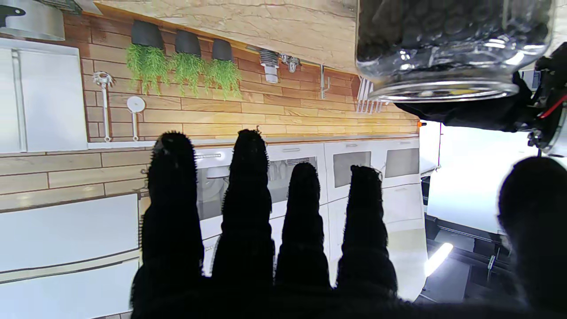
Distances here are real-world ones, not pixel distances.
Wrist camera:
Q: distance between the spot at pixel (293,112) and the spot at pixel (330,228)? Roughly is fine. 0.43 m
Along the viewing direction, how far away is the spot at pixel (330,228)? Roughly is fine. 0.85 m
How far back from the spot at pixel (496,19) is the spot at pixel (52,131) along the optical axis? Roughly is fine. 0.27 m
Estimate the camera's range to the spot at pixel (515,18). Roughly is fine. 0.13 m
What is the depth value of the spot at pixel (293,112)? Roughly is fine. 0.73 m
